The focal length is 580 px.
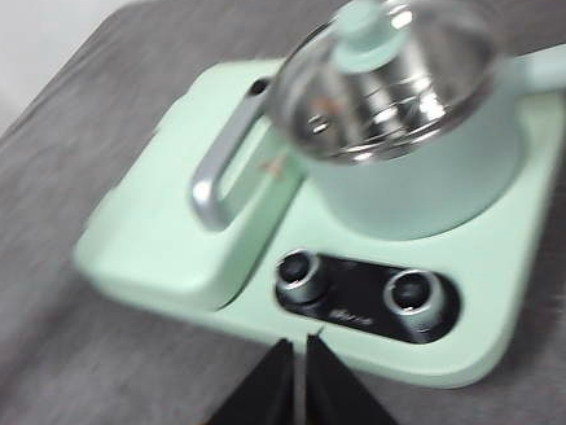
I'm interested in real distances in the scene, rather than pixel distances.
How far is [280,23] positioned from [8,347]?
51.0 cm

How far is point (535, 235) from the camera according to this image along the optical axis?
0.365m

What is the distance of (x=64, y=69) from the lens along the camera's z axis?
1.016m

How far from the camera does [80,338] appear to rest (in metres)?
0.561

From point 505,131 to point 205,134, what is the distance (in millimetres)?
268

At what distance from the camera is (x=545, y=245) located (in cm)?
40.8

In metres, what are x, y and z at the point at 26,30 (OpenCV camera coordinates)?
(-0.578, -0.411, 1.342)

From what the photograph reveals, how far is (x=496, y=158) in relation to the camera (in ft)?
1.193

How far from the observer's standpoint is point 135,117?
0.796 metres

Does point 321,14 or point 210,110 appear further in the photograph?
point 321,14

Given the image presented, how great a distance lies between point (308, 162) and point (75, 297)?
346 mm

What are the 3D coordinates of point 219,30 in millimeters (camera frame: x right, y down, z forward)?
(-92, -264, 851)

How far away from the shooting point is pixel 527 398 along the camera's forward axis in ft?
1.147

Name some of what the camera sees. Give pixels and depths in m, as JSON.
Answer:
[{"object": "steamer", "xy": [429, 174], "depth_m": 0.346}, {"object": "lid", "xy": [390, 70], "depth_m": 0.387}]

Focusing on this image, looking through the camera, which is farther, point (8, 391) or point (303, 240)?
point (8, 391)

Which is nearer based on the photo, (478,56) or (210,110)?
(478,56)

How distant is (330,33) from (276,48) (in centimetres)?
35.0

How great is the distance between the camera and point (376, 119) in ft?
1.241
